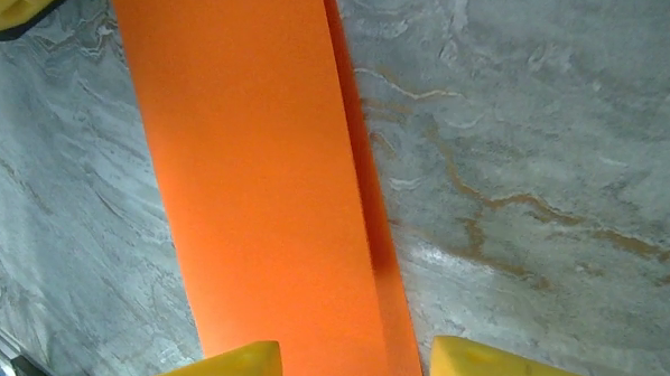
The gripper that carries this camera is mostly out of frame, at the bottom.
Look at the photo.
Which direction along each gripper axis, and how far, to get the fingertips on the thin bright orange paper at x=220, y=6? Left 0.040 m, up 0.067 m, forward 0.070 m
